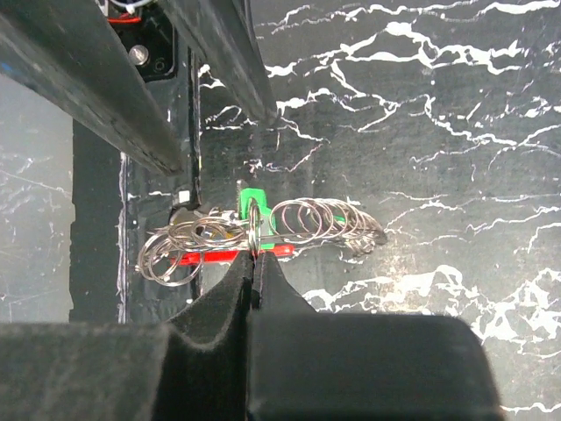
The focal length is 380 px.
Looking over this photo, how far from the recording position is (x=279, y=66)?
34.6 centimetres

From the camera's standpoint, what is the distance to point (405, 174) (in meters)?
0.32

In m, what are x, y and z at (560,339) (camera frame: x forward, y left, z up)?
(0.285, -0.211, -0.098)

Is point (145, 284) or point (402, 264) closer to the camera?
point (402, 264)

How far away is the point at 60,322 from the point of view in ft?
1.13

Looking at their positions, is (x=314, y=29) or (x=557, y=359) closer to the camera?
(x=557, y=359)

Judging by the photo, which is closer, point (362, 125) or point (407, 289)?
point (407, 289)

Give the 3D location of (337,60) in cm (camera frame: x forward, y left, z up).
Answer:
(33.9, -5.0, 13.3)

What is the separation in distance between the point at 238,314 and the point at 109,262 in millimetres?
301

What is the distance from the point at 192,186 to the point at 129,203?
6.3 cm

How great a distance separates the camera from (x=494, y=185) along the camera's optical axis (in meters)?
0.31

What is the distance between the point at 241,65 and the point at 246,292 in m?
0.06

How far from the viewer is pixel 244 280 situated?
0.11 meters

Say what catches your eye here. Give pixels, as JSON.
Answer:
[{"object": "keyring", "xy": [206, 258]}, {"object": "green key", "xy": [252, 200]}]

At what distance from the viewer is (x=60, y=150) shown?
1.206 ft

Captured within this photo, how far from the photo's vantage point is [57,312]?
34.6cm

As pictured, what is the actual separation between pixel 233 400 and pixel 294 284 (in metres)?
0.26

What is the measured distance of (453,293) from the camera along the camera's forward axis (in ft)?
0.98
